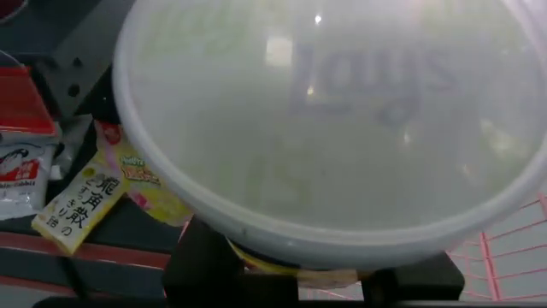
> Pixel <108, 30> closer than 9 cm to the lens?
nope
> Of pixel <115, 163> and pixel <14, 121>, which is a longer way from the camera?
pixel <115, 163>
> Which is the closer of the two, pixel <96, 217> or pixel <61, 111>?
pixel <61, 111>
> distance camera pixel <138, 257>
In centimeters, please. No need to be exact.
52
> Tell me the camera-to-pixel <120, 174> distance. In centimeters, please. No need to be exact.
47
